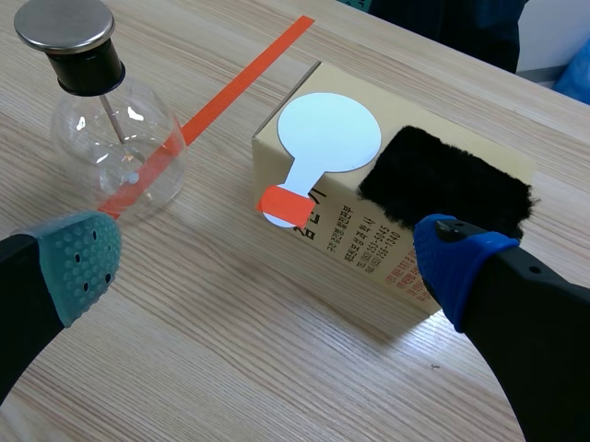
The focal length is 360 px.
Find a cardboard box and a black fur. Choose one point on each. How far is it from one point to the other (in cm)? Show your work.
Cardboard box: at (347, 227), depth ≈ 25.9 cm
Black fur: at (422, 177), depth ≈ 21.4 cm
Gap in the image plane ≈ 5.0 cm
Depth gap = 25.9 - 21.4 = 4.5 cm
Distance = √(gap in the image plane² + depth gap²) = √(5.0² + 4.5²) = 6.7 cm
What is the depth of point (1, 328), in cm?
7.3
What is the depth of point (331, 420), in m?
0.260
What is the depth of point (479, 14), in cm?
52.4
